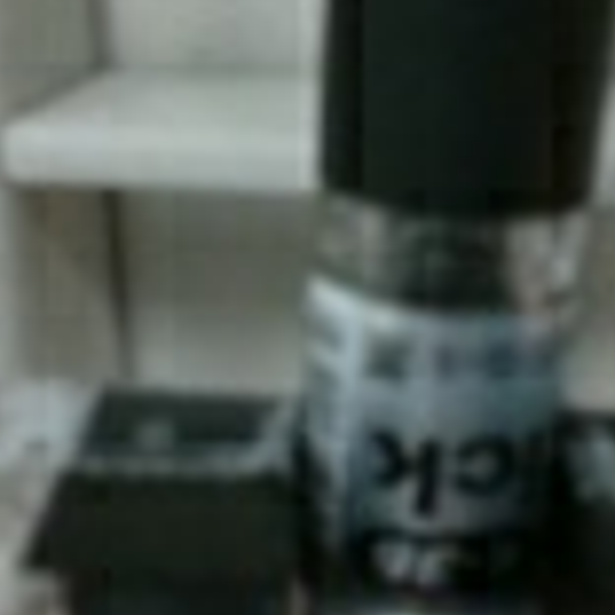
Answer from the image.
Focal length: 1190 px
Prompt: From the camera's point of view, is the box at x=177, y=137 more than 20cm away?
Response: no

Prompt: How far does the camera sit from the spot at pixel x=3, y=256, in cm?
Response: Maybe 8.2cm.

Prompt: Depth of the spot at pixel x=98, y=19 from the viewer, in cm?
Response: Roughly 9.4cm.

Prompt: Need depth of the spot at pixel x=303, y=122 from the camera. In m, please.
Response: The depth is 0.080m.

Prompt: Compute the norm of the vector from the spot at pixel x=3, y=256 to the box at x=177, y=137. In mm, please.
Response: approx 15mm

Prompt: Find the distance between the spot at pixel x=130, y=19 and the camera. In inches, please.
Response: Around 3.7in.

